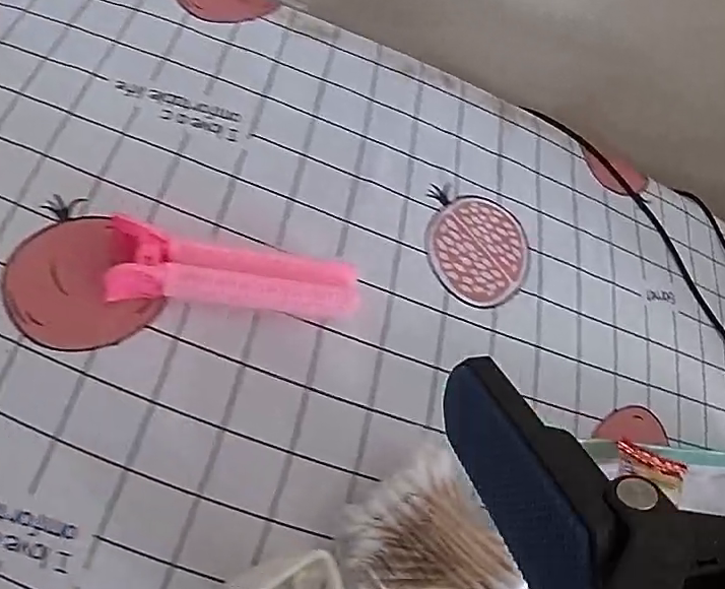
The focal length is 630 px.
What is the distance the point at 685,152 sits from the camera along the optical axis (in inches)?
19.63

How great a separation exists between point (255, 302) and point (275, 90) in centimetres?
13.4

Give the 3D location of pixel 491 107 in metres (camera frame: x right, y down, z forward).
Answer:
(0.088, -0.116, 0.387)

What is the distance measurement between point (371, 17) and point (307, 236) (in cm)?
23.8

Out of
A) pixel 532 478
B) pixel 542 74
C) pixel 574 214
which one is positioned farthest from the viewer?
pixel 542 74

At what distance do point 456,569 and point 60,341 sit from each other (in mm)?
178

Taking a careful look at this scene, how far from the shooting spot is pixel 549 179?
0.381 metres

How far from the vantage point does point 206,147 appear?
294 millimetres

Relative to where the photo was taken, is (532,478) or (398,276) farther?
(398,276)

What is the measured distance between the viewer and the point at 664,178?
527mm

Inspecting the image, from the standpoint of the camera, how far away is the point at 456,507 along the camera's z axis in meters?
0.230

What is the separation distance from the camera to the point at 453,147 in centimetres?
36.0

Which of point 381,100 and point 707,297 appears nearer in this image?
point 381,100

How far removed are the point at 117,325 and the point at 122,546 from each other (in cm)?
9.1

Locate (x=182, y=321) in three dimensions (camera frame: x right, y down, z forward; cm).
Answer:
(-7.4, 1.2, 25.3)

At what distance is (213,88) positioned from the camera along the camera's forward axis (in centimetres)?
31.1

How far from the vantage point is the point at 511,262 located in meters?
0.339
